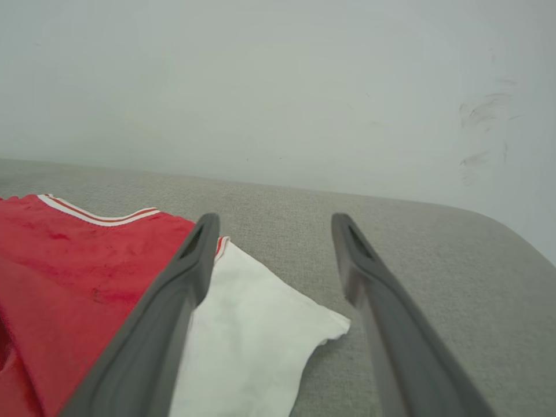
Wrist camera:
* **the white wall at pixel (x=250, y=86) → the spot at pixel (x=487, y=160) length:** 47.6 cm.
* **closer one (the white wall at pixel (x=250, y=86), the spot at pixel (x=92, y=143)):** The white wall at pixel (x=250, y=86).
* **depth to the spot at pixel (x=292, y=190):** 40.5 cm.
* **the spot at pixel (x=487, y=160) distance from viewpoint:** 54.5 cm.
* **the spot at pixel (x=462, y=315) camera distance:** 23.4 cm.
